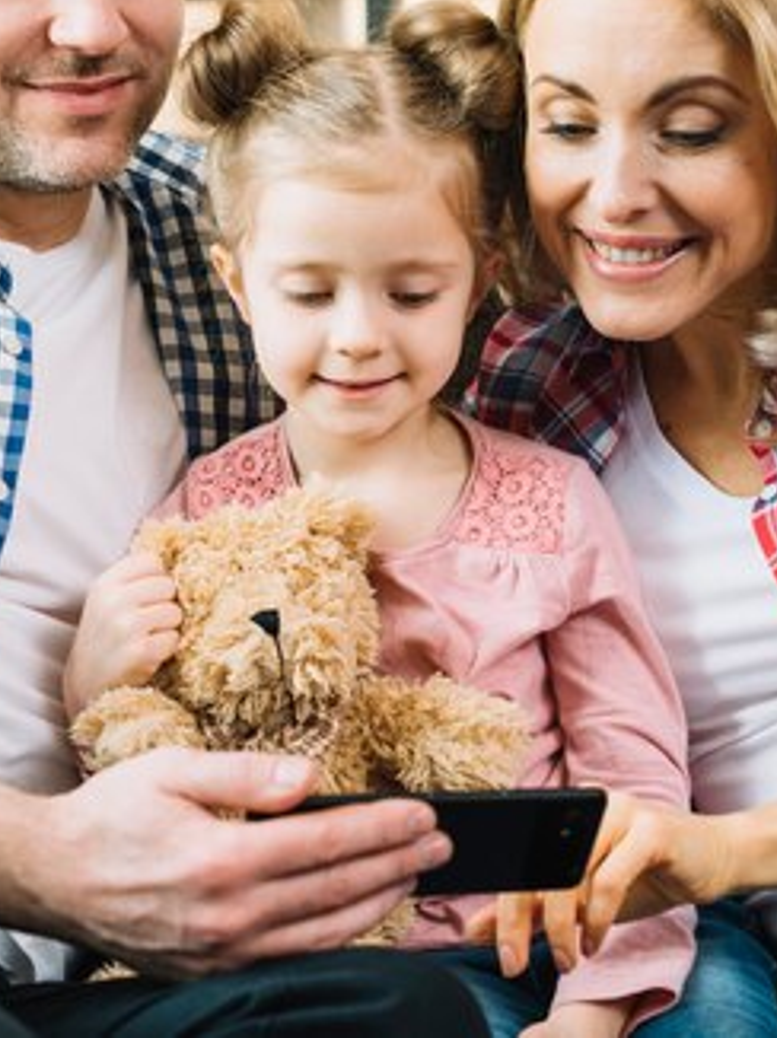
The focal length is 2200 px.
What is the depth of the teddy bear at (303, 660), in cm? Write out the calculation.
Edges: (69, 722), (533, 760)
Physical size ~ 28.4 cm
Size in pixels = sqrt((533 - 69)**2 + (760 - 722)**2) = 466 px
Distance = focal length * physical size / size in pixels = 2200 * 28.4 / 466 = 134.1 cm
